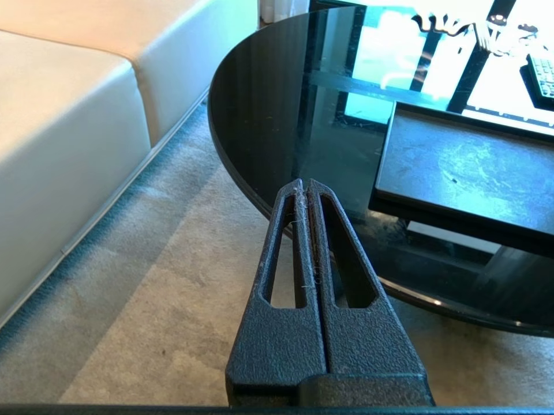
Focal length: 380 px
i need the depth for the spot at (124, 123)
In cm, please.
89.4
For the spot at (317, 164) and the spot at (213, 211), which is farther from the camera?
spot at (213, 211)
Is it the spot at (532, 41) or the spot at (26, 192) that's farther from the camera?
spot at (532, 41)
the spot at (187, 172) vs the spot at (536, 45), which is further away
spot at (187, 172)
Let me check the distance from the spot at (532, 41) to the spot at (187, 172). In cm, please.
99.3
